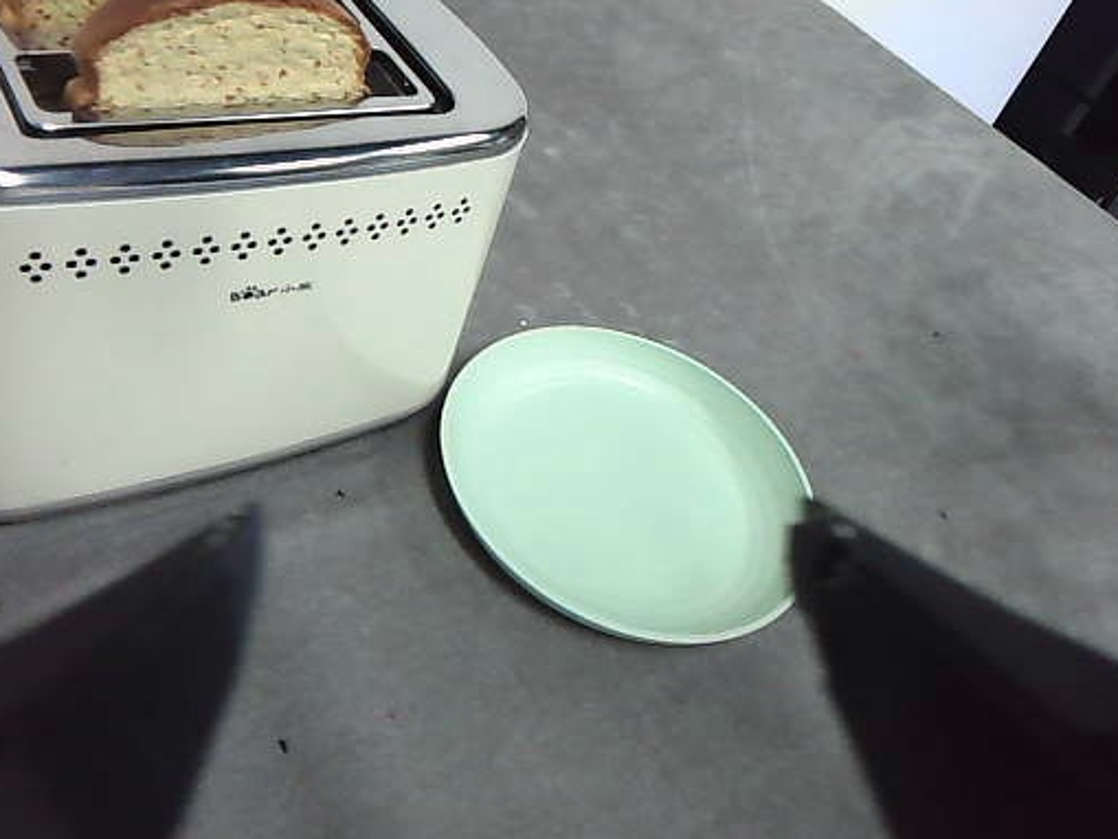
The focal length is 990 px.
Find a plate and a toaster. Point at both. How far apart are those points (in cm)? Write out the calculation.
Plate: pixel (618, 475), depth ≈ 52.0 cm
Toaster: pixel (110, 308), depth ≈ 34.8 cm
Offset in the image plane ≈ 20.9 cm
Depth offset = 52.0 - 34.8 = 17.2 cm
Distance = sqrt(offset in the image plane^2 + depth offset^2) = sqrt(20.9^2 + 17.2^2) = 27.1 cm
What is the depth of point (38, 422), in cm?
37.4
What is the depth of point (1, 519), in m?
0.413
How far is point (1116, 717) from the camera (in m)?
0.079
